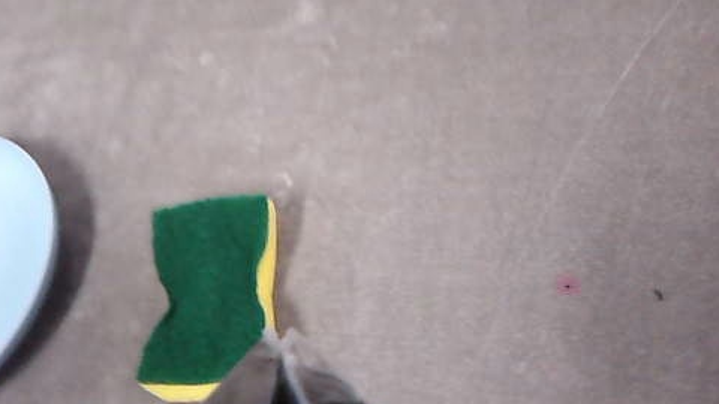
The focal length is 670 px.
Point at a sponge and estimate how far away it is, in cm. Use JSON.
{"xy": [214, 246], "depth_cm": 34.8}
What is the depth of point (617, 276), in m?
0.314
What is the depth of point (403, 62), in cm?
40.6
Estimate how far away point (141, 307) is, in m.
0.388
